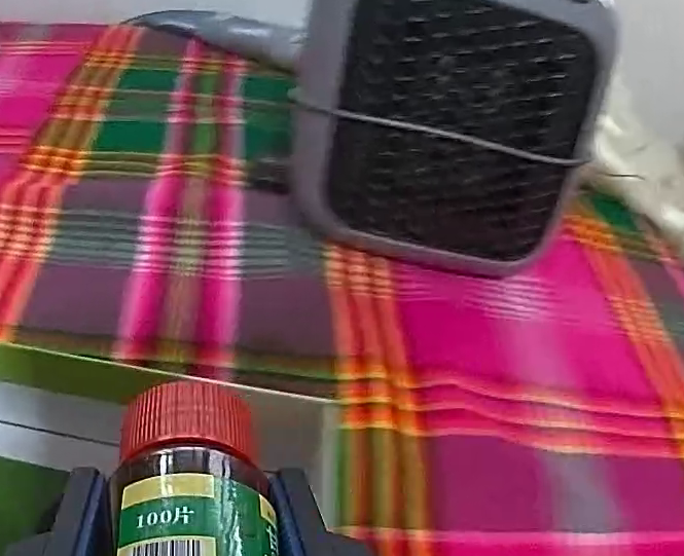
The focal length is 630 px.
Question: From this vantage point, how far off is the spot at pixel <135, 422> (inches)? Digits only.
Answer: 4.2

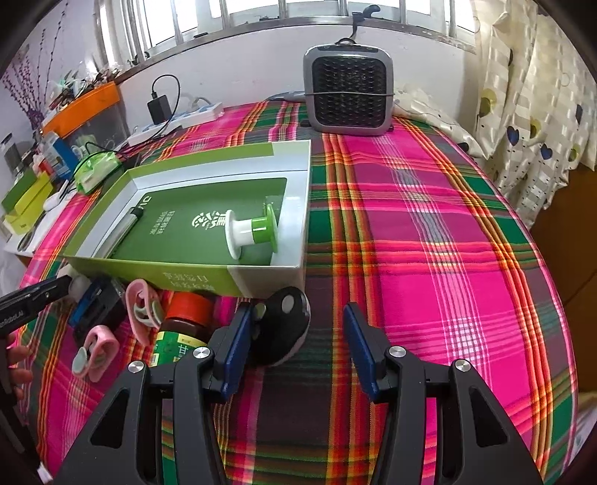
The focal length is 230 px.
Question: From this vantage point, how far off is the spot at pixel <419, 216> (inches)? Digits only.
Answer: 6.9

